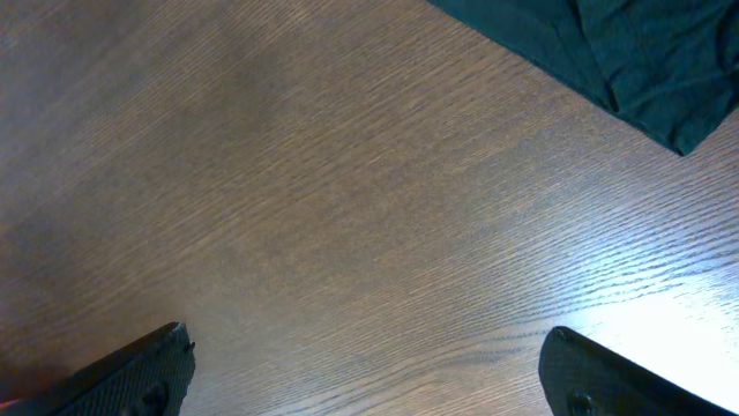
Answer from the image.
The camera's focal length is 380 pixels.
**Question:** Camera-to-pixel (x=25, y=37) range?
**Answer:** Approx. 29.6 centimetres

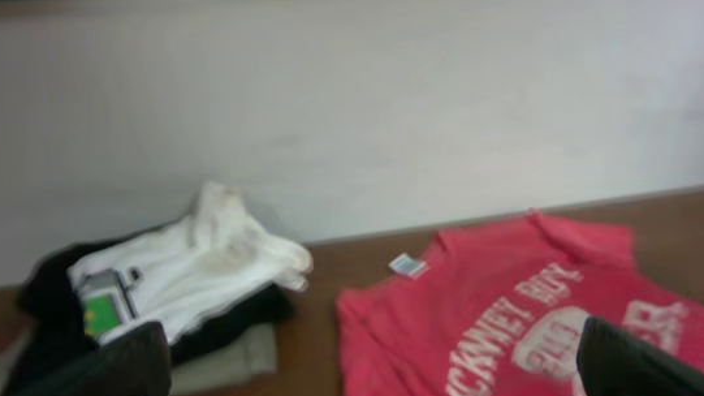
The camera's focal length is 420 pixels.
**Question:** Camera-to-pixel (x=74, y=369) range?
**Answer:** Approx. 7.4 centimetres

